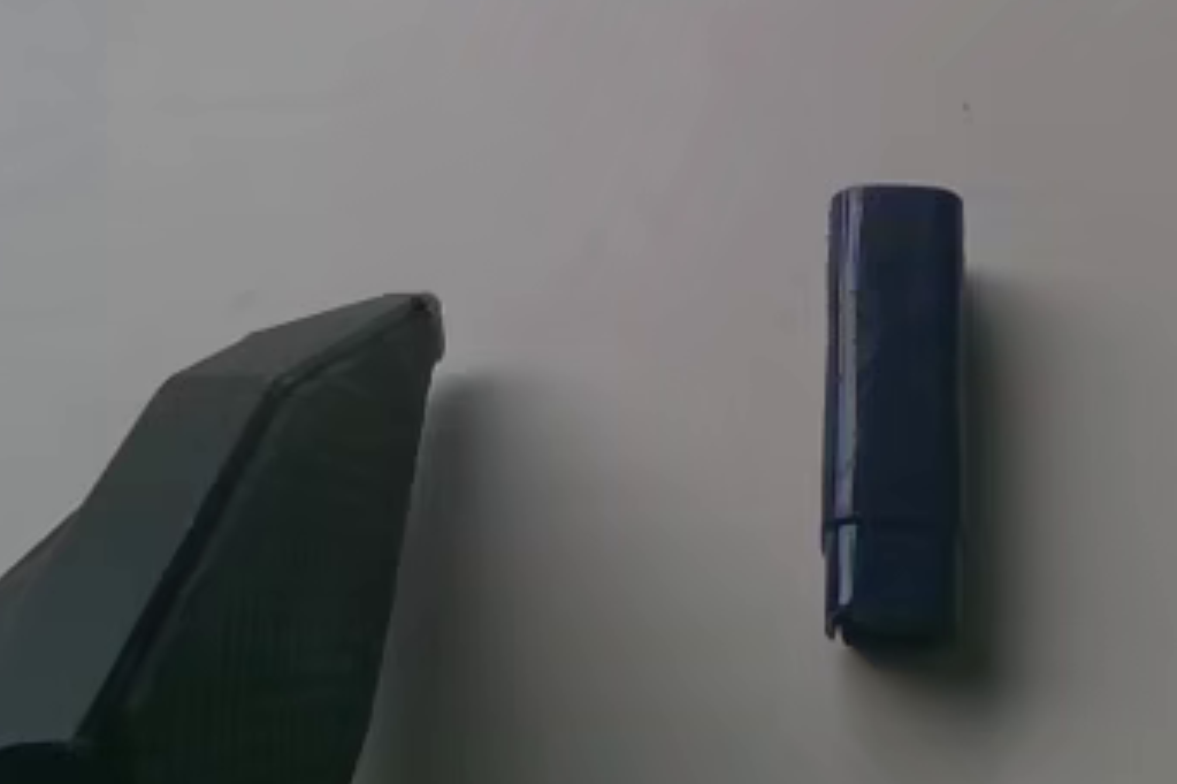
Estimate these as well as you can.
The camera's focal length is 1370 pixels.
The cap located at column 895, row 409 lies at roughly four inches from the camera.
